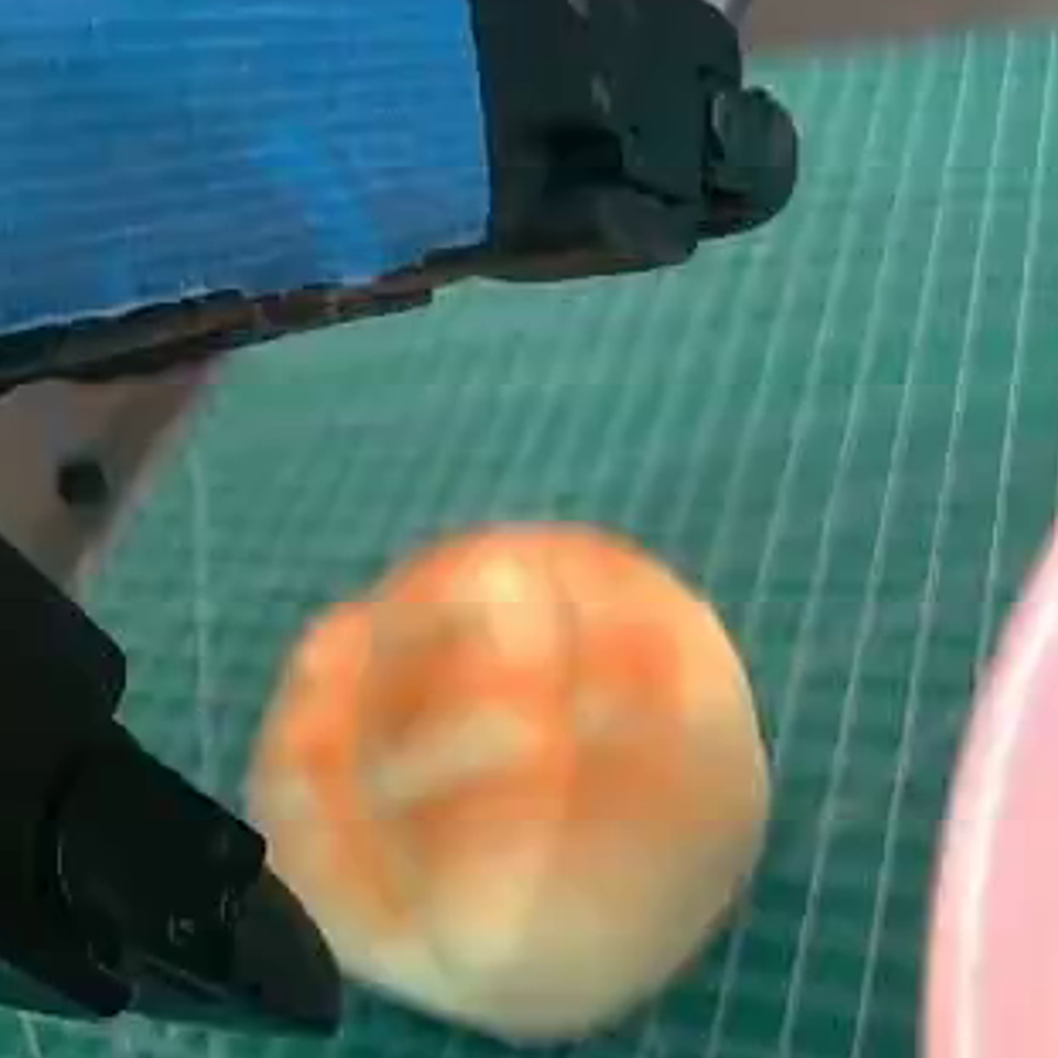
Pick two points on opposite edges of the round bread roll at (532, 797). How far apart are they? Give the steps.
Actual size: about 7.1 cm
Edges: (385, 577), (659, 987)
Size in the image = sqrt((659 - 385)^2 + (987 - 577)^2) = 493 px
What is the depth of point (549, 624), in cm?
18.8
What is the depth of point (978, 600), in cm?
22.0
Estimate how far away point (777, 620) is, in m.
0.231
